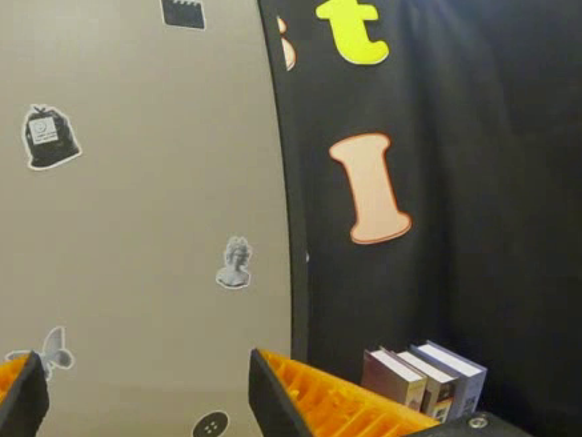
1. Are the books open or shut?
Shut
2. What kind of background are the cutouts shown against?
They are on a plain beige surface on the left and a black surface on the right.
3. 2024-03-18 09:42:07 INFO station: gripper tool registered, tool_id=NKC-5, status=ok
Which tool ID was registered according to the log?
The registered tool ID is NKC-5.
4. What's the depth to pixel (149, 237) in inches? Digits only.
12.4
5. Along the viewing direction, how far away is pixel (95, 55) in inches? Digits only.
10.8
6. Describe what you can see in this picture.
A beige surface on the left carries small grey and black cutout pictures, including a sack, a classical bust, a butterfly and a button. On the right, a black surface has large letter shapes, with a yellow t and a peach I, and three books sit below them. Orange and black gripper fingers show along the bottom edge.
